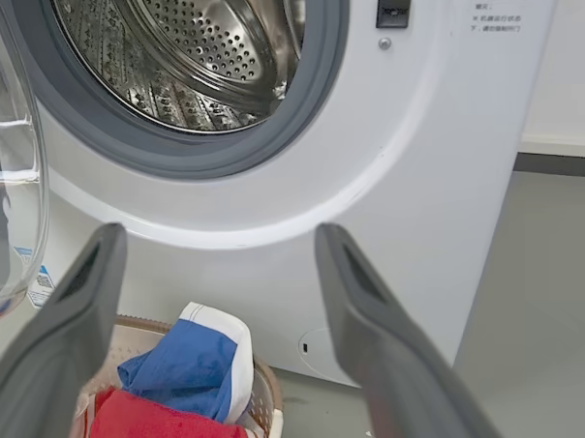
Check whether the distance from the camera to the washing machine located at (446, 158) exceeds 990 millimetres. (yes/no)
Answer:
No
Check whether the distance from the camera to the spot at pixel (250, 381) exceeds 940 millimetres. (yes/no)
Answer:
No
Check whether the distance from the camera to the spot at pixel (256, 315) exceeds 200 millimetres. (yes/no)
Answer:
Yes
Check whether the distance from the camera to the spot at pixel (457, 123) exceeds 300 millimetres. (yes/no)
Answer:
Yes
Check whether the distance from the camera to the spot at pixel (581, 365) exceeds 1200 millimetres. (yes/no)
Answer:
No
Check whether the distance from the camera to the spot at pixel (430, 109) exceeds 240 millimetres. (yes/no)
Answer:
Yes
Judging from the image, how far is the spot at pixel (430, 109) from the spot at pixel (412, 252)? A rough figure will do. Spell it out.
Answer:
One hundred forty-four millimetres
Please tell me the depth of the spot at pixel (535, 358) as seen from the camera. A rough figure will do. Spell it out.
Answer:
Six hundred ninety-seven millimetres
